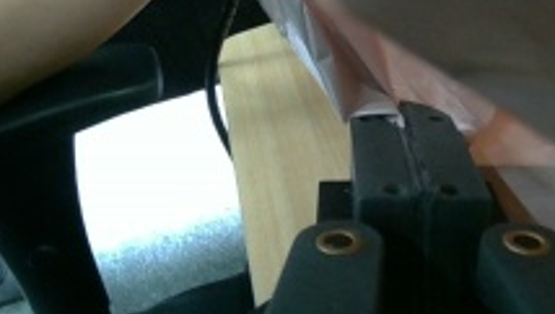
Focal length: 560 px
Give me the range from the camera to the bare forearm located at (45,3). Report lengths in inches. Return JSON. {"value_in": 15.1}
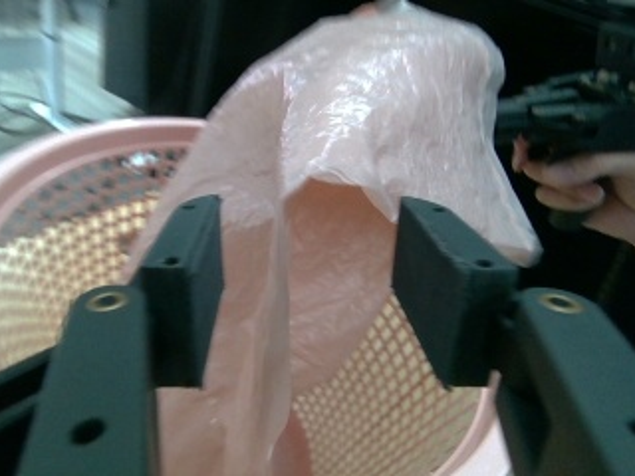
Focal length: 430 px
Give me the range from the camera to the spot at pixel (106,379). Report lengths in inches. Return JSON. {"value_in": 2.1}
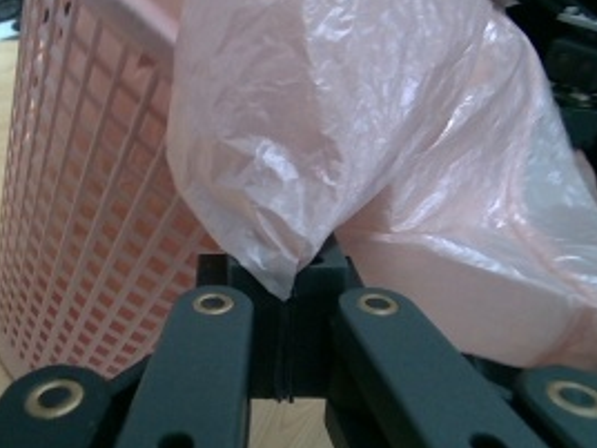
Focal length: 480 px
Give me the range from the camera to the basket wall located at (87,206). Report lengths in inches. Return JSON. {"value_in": 6.7}
